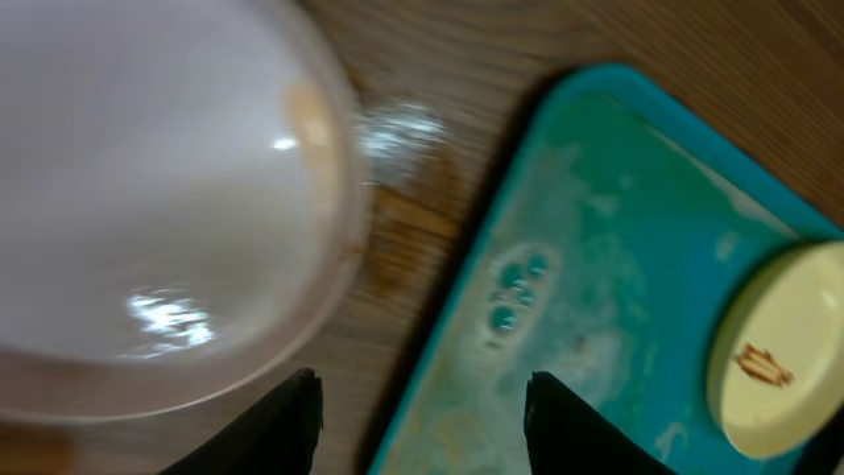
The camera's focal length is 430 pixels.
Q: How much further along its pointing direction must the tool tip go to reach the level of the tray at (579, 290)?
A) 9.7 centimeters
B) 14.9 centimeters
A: B) 14.9 centimeters
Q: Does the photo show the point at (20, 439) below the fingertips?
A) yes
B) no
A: A) yes
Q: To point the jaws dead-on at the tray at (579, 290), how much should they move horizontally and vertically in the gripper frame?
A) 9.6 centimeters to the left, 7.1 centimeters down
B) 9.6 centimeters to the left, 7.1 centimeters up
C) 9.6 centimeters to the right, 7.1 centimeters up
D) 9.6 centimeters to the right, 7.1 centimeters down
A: D) 9.6 centimeters to the right, 7.1 centimeters down
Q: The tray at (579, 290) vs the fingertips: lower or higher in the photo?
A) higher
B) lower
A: A) higher
